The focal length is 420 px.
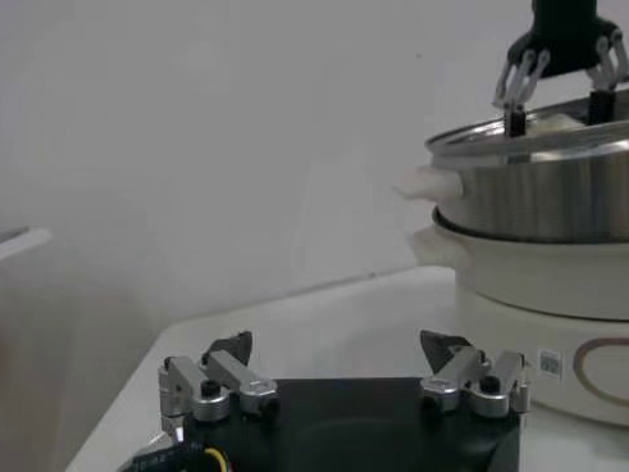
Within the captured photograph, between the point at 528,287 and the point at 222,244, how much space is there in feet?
1.640

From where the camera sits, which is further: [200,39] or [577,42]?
[200,39]

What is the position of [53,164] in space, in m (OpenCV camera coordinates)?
(-0.415, -0.113, 0.665)

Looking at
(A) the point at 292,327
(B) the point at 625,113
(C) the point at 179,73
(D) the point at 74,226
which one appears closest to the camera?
(B) the point at 625,113

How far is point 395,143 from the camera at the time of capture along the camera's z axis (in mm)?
663

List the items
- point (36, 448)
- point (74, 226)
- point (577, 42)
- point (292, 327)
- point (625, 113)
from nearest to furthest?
point (577, 42) → point (625, 113) → point (292, 327) → point (74, 226) → point (36, 448)

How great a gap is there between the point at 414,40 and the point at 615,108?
0.289 metres

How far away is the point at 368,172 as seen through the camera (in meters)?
0.674

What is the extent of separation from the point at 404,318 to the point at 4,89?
2.227 ft

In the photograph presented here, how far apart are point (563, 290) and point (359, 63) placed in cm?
46.7

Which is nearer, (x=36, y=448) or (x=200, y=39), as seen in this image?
(x=200, y=39)

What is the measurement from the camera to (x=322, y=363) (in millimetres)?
480

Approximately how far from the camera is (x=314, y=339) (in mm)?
539

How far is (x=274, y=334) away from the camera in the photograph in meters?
0.582

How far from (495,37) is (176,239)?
583mm

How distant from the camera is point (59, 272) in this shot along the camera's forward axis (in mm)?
710

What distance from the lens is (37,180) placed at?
671 mm

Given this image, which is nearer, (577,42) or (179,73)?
(577,42)

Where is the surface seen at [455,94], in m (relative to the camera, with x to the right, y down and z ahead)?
(0.214, -0.215, 0.646)

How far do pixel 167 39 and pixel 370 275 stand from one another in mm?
482

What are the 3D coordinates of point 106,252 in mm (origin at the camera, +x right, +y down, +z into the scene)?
(-348, 27, 702)

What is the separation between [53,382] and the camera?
29.94 inches

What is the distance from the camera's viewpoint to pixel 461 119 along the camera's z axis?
0.655m
